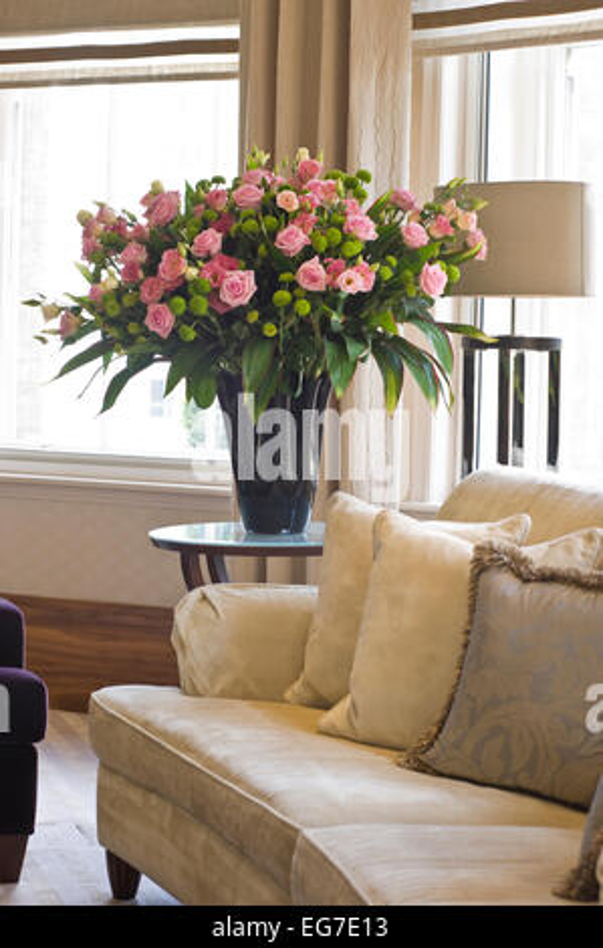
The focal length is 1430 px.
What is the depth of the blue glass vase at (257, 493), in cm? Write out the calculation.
Edge pixels: (278, 397), (278, 534)
Real size ~ 32.6 cm
Apparent size = 534 - 397 = 137 px
Distance = focal length * real size / apparent size = 1430 * 32.6 / 137 = 340.3 cm
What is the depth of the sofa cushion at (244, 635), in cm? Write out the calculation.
Edge pixels: (171, 640), (307, 640)
Real size ~ 27.6 cm
Apparent size = 307 - 171 = 136 px
Distance = focal length * real size / apparent size = 1430 * 27.6 / 136 = 290.2 cm
